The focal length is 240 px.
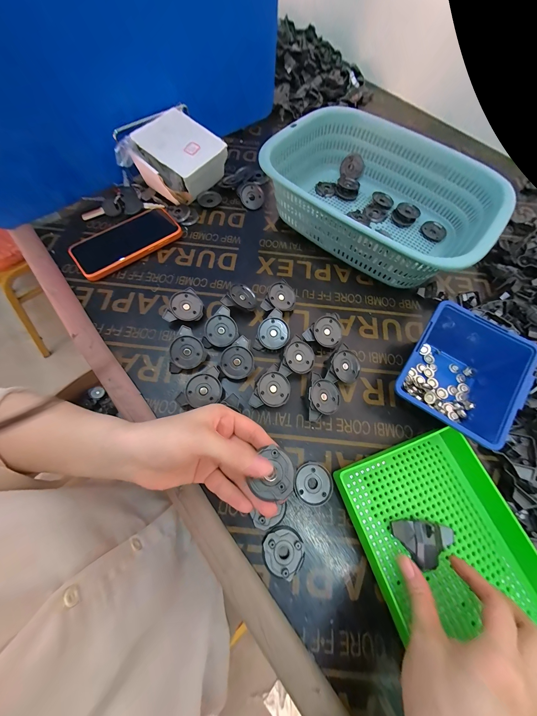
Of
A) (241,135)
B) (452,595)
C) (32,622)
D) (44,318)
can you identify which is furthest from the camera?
(44,318)

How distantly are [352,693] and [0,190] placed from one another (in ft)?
2.460

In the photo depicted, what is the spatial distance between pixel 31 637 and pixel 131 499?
164 millimetres

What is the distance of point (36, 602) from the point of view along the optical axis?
16.5 cm

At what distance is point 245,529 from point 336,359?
21.8 centimetres

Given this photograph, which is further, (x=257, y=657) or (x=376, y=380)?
(x=257, y=657)

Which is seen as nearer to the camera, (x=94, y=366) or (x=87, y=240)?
(x=94, y=366)

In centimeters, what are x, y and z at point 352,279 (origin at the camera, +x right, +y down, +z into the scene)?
(13.6, -12.9, 38.8)

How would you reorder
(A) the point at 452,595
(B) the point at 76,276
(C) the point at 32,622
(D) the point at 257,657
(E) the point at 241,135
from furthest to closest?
(D) the point at 257,657
(E) the point at 241,135
(B) the point at 76,276
(A) the point at 452,595
(C) the point at 32,622

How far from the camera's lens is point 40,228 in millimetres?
407

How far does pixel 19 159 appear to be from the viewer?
30.3 centimetres

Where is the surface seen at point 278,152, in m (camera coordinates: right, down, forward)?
(0.016, -0.329, 0.380)

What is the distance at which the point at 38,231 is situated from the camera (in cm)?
40.6

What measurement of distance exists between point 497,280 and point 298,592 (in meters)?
0.524

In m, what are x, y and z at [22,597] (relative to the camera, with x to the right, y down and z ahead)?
(-0.167, 0.163, 0.162)

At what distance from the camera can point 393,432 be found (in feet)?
0.974

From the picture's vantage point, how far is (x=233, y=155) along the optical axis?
50.4cm

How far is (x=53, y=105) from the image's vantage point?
0.650 feet

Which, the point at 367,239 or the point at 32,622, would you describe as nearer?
the point at 32,622

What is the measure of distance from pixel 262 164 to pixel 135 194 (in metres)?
0.250

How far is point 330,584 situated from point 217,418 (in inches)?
7.93

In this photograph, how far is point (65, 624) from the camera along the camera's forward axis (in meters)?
0.170

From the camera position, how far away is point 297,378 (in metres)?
0.326
